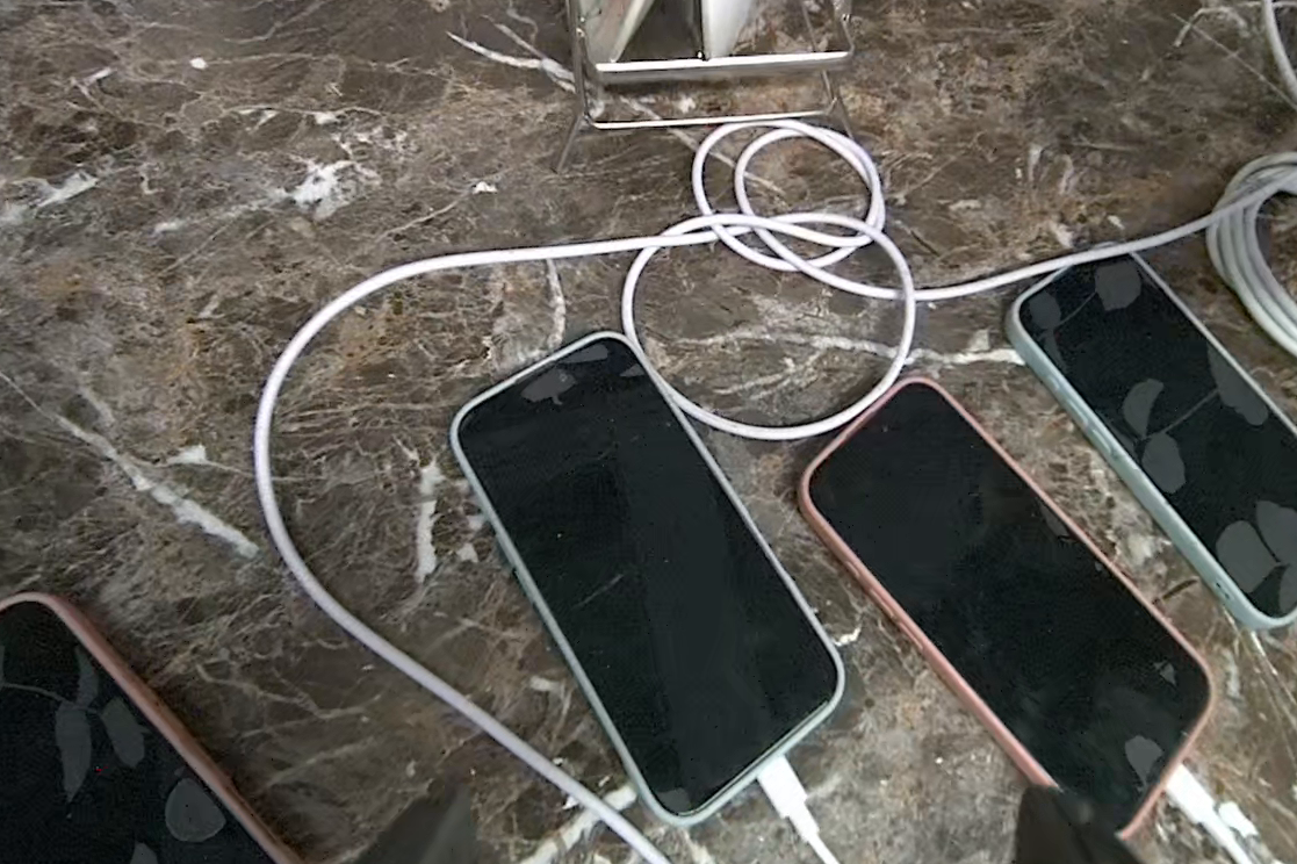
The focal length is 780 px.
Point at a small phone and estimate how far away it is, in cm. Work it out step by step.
Pixel: (1058, 653)
Opposite edges: (940, 675), (1087, 536)
Size in the image = √((1087 − 940)² + (675 − 536)²) = 202 px
Actual size ≈ 7.5 cm
Depth = focal length × actual size / size in the image = 780 × 7.5 / 202 = 29.0 cm
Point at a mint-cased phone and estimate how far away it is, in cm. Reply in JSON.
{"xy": [1260, 512], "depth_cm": 30.3}
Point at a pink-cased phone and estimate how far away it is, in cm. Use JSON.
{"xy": [942, 668], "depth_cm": 26.5}
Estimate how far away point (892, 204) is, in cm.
35.8
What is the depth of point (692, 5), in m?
0.274
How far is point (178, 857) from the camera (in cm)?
21.2
